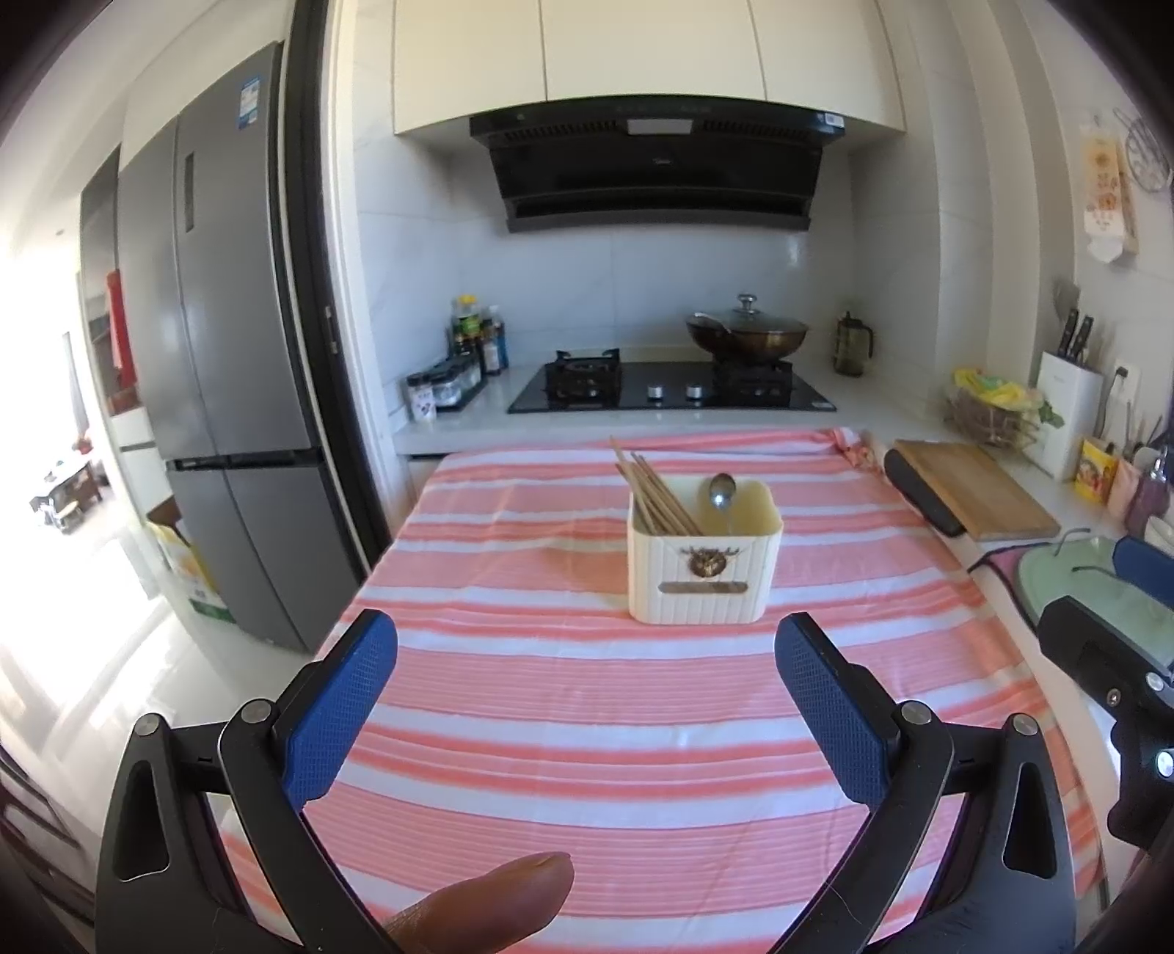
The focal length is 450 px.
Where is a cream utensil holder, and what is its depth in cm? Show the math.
Pixel: (682, 581)
Edge pixels: (627, 551), (778, 551)
Size in pixels = 778 − 627 = 151 px
Physical size ≈ 15.3 cm
Distance from the camera = focal length × physical size / size in pixels = 450 × 15.3 / 151 = 45.6 cm
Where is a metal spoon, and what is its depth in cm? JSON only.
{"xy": [723, 488], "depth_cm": 52.1}
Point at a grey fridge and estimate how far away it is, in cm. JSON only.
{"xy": [226, 346], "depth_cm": 80.3}
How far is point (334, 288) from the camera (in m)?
0.718
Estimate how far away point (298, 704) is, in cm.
6.7
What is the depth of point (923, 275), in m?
0.762
